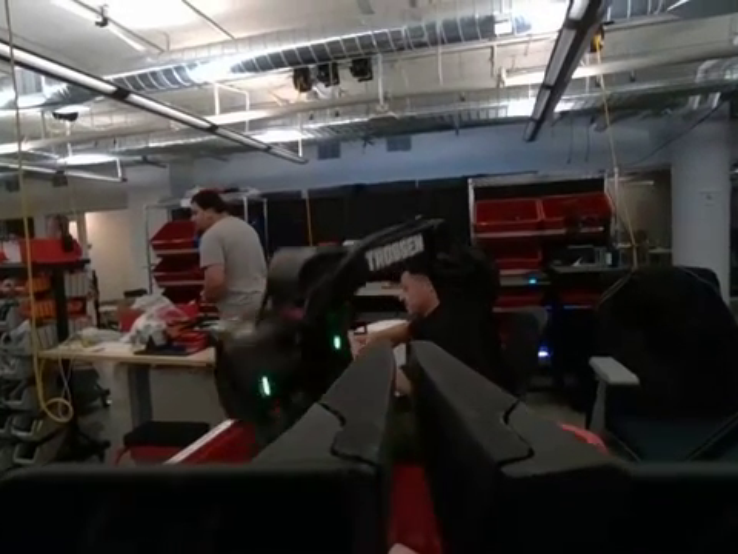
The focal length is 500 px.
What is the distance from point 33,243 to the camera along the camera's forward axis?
8.295ft

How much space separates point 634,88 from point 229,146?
376.1 centimetres

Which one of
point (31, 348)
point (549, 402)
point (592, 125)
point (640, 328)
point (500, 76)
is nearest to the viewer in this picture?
point (640, 328)

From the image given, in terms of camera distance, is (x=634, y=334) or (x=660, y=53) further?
(x=660, y=53)

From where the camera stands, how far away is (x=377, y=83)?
433.0 cm

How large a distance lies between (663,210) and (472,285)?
16.274 ft

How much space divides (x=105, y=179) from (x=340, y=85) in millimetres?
2682

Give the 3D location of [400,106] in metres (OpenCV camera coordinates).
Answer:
(0.277, -1.518, 4.474)

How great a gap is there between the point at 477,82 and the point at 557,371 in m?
2.43

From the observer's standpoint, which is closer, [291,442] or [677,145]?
[291,442]

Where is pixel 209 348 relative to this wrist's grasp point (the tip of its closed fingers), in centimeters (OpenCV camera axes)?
(-77.1, 32.3, 225.2)

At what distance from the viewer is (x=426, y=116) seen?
461.2 centimetres

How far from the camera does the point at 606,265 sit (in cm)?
355.0

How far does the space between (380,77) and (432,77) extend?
44.6 cm

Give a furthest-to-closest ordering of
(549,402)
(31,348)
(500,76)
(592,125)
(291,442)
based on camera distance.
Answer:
(592,125) > (500,76) > (549,402) > (31,348) > (291,442)

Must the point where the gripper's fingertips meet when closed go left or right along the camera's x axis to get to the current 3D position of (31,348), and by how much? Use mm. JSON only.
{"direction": "left", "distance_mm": 1694}

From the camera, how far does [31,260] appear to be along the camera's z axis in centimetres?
248.1

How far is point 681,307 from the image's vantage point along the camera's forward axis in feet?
6.67

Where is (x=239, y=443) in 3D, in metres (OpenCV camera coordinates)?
(-0.155, 0.198, 0.585)

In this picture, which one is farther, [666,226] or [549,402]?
[666,226]

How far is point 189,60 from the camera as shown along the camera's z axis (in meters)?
3.62

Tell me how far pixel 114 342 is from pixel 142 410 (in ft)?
1.77

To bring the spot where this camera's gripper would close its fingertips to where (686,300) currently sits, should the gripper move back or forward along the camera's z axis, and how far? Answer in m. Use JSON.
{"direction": "forward", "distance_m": 1.928}

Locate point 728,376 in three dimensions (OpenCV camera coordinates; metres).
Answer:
(1.449, 0.401, 2.027)

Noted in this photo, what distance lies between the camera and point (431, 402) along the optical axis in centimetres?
8.7

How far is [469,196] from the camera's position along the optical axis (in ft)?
13.44

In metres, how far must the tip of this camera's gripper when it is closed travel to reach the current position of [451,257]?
0.54
